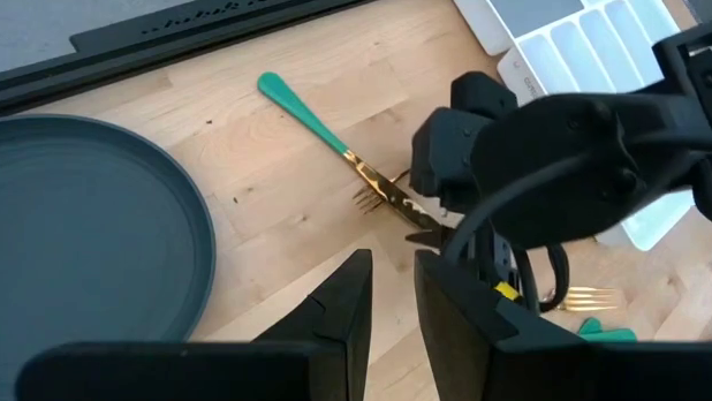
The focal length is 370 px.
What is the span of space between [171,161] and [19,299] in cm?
12.3

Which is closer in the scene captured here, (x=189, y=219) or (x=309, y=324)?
(x=309, y=324)

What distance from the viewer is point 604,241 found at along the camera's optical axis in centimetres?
42.1

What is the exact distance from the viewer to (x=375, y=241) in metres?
0.337

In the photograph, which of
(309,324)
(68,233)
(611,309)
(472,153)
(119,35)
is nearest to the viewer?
(309,324)

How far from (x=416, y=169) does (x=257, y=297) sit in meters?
0.162

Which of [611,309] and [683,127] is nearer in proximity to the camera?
[683,127]

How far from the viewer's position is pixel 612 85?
0.464m

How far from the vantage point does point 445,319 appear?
78 millimetres

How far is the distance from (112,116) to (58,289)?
0.130 m

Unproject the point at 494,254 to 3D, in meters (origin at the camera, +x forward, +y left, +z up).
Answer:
(0.247, -0.093, -0.036)

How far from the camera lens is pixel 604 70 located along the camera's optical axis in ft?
1.486

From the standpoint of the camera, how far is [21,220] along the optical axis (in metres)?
0.241

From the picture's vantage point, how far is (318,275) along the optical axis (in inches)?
12.30

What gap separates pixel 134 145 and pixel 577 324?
0.450m

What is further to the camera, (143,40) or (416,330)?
(416,330)

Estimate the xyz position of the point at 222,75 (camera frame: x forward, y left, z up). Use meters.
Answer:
(0.323, 0.114, 0.108)

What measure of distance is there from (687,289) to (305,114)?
51.9 centimetres

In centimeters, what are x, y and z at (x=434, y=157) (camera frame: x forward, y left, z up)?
(21.6, -4.6, 2.5)

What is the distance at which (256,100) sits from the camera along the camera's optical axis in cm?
32.8

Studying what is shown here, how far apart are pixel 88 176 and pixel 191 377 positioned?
0.928 ft

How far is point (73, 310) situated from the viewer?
24.0 cm

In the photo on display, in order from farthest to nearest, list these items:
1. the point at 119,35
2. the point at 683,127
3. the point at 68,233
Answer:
the point at 119,35, the point at 68,233, the point at 683,127
